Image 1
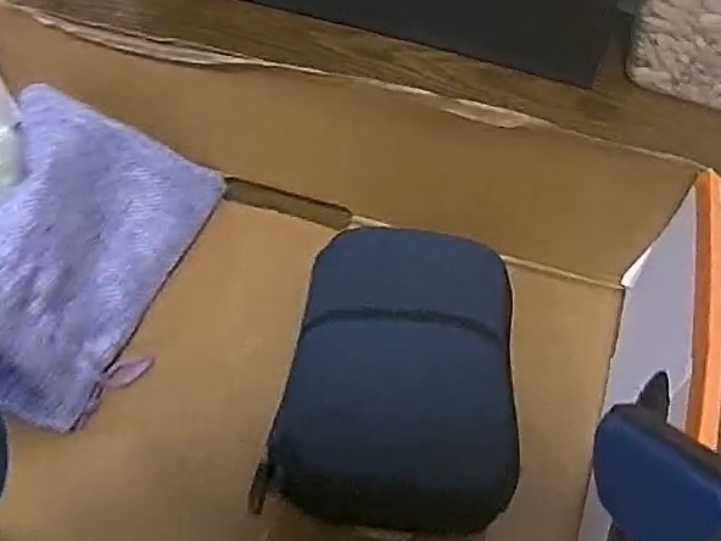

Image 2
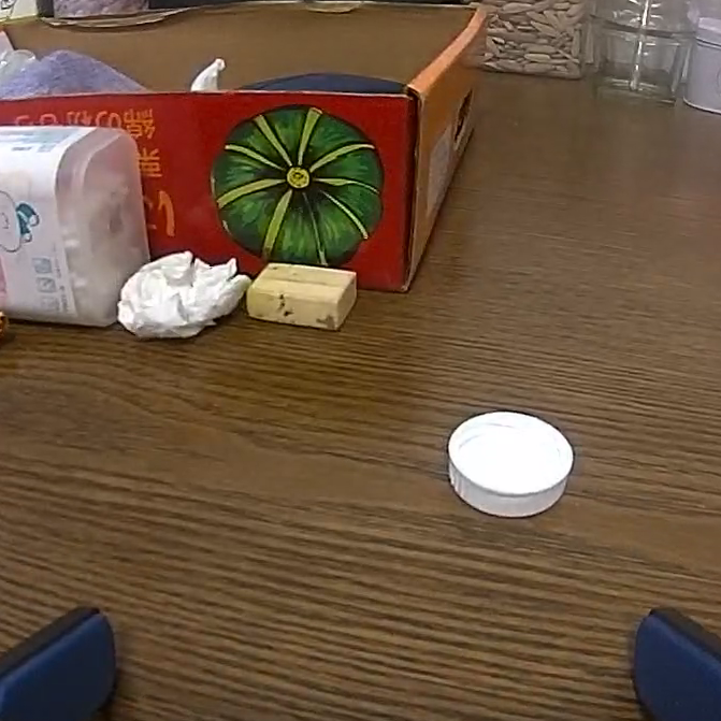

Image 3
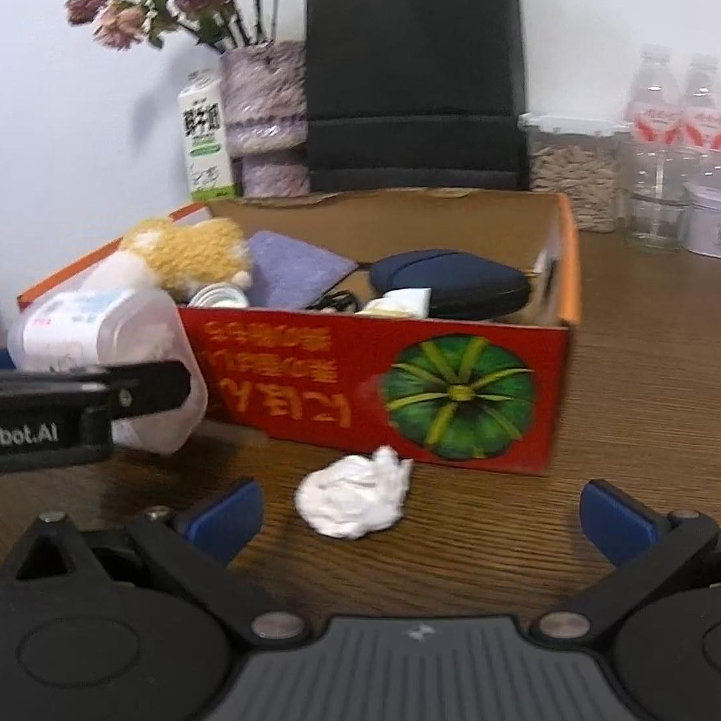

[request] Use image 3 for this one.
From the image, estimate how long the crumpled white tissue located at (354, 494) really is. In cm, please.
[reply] 4.5 centimeters
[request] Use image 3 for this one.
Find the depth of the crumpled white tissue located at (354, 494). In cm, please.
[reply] 17.3 centimeters
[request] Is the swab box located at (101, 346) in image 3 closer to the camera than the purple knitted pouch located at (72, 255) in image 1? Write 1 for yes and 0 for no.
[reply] 1
